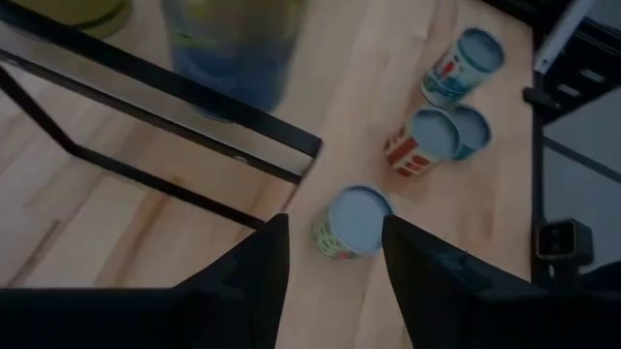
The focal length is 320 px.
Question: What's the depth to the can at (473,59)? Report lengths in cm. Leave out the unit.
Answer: 36.6

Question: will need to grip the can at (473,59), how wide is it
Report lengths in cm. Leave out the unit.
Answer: 5.6

